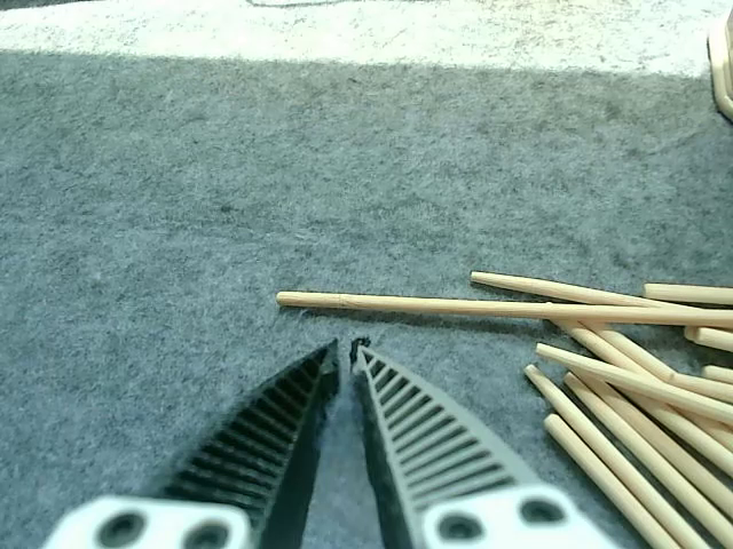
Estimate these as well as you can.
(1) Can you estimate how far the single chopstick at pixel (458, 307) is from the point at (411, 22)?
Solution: 17.2 centimeters
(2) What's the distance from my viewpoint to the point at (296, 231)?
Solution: 22.0 centimeters
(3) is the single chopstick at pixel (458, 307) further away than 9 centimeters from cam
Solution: Yes
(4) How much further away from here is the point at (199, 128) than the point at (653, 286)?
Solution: 8.2 centimeters
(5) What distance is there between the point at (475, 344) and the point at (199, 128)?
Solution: 17.5 centimeters
